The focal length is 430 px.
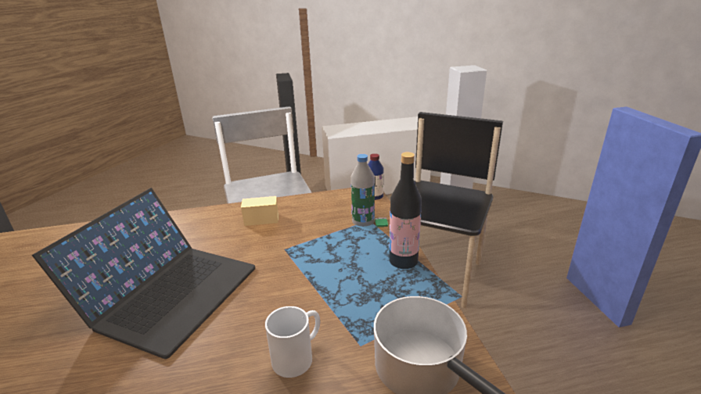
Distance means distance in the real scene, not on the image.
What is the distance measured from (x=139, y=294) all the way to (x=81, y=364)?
0.197 meters

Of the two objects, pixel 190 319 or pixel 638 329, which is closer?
pixel 190 319

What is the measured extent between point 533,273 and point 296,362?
192.6 centimetres

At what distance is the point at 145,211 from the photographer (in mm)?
1099

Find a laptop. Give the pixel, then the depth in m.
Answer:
(140, 276), 1.042 m

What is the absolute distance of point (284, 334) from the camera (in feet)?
2.822

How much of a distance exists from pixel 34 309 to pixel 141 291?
242 mm

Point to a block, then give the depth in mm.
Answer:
[260, 210], 1279 mm

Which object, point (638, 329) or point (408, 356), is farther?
point (638, 329)

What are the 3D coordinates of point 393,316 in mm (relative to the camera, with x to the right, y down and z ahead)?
(89, 243, 870)

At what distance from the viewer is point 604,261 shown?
6.661ft

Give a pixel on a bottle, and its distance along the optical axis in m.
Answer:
[362,193], 1.222 m

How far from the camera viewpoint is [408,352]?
85.2cm

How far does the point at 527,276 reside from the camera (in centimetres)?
234.1

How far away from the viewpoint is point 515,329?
2006 mm

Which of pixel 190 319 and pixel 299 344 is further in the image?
pixel 190 319

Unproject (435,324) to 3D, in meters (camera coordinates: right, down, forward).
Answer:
(0.174, 0.263, 0.876)

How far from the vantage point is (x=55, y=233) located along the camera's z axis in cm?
128.8

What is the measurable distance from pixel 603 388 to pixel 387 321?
1378 millimetres

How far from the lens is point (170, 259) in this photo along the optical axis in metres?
1.117
